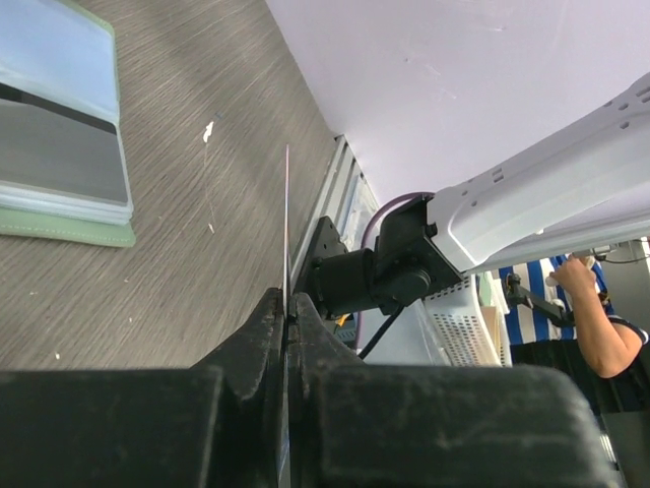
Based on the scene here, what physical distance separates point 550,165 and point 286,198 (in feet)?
0.817

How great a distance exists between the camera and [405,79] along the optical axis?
2.078 ft

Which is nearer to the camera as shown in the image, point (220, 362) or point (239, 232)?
point (220, 362)

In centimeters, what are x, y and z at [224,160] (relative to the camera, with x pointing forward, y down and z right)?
(38.5, -7.4, -8.9)

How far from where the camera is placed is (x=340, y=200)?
0.613 meters

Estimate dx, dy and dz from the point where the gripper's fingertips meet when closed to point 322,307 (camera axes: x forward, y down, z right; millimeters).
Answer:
(300, 46, 11)

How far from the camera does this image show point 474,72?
61.4cm

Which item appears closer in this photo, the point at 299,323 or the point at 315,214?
the point at 299,323

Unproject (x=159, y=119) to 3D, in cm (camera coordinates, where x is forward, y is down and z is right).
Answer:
(32.1, -9.3, -12.4)

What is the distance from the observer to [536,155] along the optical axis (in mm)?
352

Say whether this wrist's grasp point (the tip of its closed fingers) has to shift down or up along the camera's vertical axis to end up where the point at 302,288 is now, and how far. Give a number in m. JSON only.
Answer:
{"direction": "down", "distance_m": 0.025}

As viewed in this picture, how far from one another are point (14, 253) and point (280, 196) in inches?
11.32

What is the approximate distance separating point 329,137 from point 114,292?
0.458 meters

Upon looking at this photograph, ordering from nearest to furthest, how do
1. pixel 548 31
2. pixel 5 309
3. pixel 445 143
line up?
pixel 5 309, pixel 548 31, pixel 445 143

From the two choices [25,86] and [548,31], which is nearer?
[25,86]

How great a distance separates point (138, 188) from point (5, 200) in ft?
0.317

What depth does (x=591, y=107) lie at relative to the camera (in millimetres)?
618

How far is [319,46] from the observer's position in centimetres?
61.6

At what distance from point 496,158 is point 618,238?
0.734ft

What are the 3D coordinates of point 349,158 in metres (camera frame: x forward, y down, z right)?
(0.700, -0.135, 0.038)

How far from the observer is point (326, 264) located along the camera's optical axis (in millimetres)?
455

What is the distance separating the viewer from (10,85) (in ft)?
0.682

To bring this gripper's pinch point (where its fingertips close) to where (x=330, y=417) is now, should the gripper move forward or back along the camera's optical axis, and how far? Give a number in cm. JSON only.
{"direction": "back", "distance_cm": 11.5}

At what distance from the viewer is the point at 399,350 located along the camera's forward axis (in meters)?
0.667

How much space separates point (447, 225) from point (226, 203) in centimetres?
18.6

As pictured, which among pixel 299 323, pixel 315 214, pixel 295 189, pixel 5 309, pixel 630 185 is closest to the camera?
pixel 299 323

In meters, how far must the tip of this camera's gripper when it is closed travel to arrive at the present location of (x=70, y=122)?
0.178
